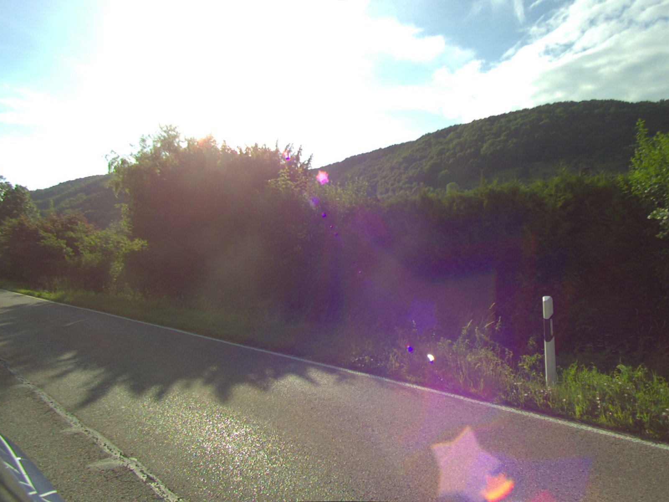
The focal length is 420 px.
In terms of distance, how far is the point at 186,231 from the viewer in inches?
667

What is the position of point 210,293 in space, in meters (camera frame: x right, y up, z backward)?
(-4.83, -1.62, -16.45)

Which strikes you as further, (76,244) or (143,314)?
(76,244)

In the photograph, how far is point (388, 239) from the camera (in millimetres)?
10885

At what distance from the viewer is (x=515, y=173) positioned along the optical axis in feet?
28.9

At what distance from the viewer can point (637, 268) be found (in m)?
7.09

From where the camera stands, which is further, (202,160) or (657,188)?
(202,160)

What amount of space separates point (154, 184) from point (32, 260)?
1469cm

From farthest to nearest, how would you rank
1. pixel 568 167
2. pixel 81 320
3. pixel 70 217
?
pixel 70 217
pixel 81 320
pixel 568 167

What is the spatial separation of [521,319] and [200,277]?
13.3m

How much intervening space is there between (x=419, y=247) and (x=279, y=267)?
519cm

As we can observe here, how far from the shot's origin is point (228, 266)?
15.9 metres

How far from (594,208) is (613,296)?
64.0 inches

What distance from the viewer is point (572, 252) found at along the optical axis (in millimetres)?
7665

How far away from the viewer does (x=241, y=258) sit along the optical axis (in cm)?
1511

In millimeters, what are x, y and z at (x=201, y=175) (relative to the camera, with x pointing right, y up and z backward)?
(-5120, 2833, -16246)

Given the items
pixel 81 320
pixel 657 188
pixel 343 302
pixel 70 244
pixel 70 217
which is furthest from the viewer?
pixel 70 217

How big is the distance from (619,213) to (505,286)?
8.46 feet

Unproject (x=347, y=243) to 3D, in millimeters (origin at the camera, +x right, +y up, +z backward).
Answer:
(364, 192, -11551)

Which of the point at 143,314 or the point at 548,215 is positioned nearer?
the point at 548,215

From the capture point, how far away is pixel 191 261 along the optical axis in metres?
17.0

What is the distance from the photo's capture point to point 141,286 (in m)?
19.0

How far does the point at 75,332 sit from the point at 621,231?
411 inches
